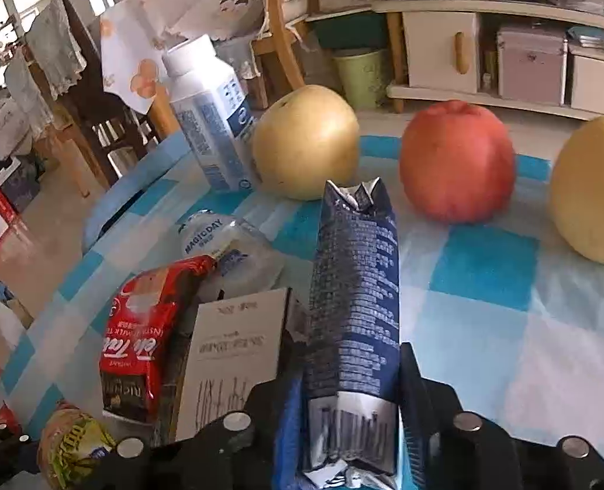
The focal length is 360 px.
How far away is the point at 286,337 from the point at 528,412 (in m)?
0.109

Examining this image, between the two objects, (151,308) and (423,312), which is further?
(151,308)

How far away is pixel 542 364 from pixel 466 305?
4.9 centimetres

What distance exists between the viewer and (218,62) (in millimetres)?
247

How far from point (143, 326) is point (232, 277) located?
5.8 centimetres

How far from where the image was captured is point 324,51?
133.4cm

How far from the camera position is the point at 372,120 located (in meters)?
1.280

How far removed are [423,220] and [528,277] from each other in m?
0.076

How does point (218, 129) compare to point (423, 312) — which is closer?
point (423, 312)

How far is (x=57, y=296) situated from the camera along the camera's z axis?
0.295 metres

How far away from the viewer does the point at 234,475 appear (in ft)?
0.202

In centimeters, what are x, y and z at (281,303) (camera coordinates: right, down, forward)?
(-0.9, 2.6, 15.8)

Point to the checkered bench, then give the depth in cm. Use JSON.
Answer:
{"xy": [560, 344], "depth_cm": 13.0}

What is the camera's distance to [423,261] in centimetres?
19.2

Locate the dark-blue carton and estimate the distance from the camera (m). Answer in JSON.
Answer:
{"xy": [355, 298], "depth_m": 0.115}

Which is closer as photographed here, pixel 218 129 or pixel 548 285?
pixel 548 285

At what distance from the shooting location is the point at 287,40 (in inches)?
44.64

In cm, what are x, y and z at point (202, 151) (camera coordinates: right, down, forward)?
(-8.3, -7.6, 28.1)

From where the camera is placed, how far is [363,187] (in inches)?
6.15
